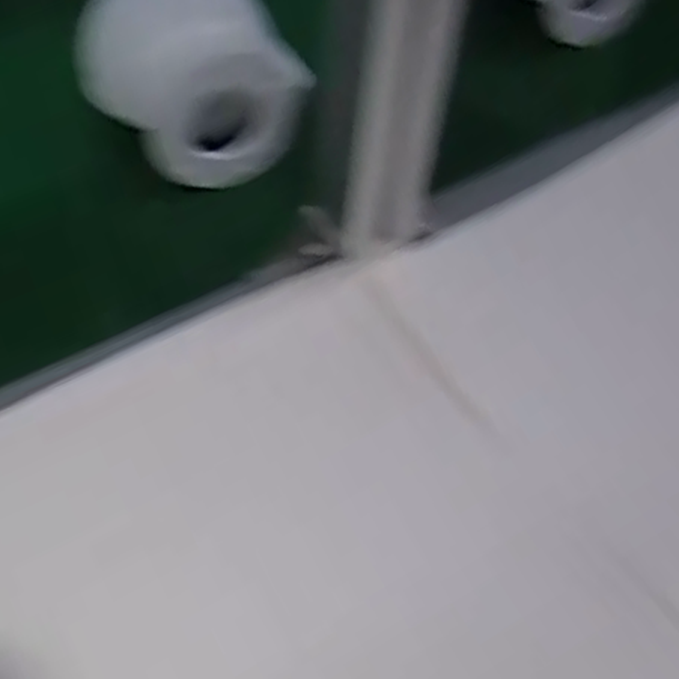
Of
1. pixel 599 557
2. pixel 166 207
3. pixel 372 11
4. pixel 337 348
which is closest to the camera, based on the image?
pixel 372 11

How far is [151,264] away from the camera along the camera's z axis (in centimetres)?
60.1

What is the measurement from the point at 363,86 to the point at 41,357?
0.33 m

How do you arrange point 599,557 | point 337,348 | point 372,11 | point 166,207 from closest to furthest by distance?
point 372,11
point 599,557
point 337,348
point 166,207

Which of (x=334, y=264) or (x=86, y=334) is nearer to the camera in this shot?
(x=334, y=264)

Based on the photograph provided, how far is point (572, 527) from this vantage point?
414 mm

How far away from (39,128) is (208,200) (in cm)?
13.2

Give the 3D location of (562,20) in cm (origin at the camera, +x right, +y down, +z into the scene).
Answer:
(14.8, -21.3, 61.5)

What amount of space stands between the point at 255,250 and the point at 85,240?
119mm

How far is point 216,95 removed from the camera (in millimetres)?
503

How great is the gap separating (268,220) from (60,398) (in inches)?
7.47

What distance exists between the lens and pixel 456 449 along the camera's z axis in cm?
43.4

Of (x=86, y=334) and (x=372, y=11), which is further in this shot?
(x=86, y=334)

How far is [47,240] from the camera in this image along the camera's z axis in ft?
1.97

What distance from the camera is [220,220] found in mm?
585

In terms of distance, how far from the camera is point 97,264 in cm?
60.5

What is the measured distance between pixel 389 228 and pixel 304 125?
106 mm

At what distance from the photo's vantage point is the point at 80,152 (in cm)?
60.4

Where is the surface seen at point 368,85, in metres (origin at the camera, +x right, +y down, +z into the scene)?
(0.012, -0.111, 0.395)

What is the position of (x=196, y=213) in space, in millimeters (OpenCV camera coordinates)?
(-94, -83, 588)

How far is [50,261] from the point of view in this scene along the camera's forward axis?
0.60 m

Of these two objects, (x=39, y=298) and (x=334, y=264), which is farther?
(x=39, y=298)
